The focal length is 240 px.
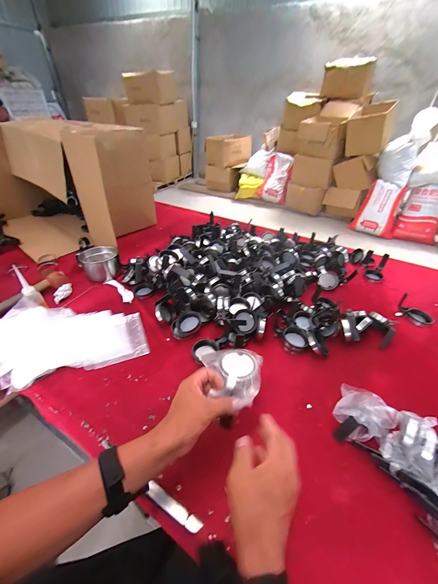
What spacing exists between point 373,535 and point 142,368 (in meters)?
0.535

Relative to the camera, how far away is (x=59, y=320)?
0.719 meters

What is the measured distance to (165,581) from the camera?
40.6 centimetres

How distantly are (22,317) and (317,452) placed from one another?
2.712 feet

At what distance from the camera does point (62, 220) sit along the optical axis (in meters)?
1.368

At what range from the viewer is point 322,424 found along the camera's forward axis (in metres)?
0.518

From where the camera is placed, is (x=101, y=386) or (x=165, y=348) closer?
(x=101, y=386)

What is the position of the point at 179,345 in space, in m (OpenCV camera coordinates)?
(-0.111, 0.152, 0.678)

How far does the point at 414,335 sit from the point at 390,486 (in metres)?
0.503

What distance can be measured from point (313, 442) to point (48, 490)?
0.460 metres

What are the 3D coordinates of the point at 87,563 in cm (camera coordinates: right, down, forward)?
(-22.8, 47.2, 41.4)

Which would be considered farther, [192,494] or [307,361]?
[307,361]

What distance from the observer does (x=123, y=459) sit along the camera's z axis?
0.324m

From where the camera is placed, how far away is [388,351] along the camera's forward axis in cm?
68.6

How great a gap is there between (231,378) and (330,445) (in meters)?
0.276

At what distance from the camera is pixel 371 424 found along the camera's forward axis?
0.459 metres

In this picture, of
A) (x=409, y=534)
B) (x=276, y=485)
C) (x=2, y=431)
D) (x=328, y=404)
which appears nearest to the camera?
(x=276, y=485)

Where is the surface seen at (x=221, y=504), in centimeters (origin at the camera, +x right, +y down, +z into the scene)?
(0.4, 35.3, 39.6)

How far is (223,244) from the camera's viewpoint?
99.8 centimetres

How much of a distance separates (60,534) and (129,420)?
0.721 feet

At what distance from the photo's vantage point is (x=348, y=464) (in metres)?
0.457

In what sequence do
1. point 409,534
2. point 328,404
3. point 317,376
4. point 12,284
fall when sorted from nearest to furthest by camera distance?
point 409,534 < point 328,404 < point 317,376 < point 12,284

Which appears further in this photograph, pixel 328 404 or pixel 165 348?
pixel 165 348
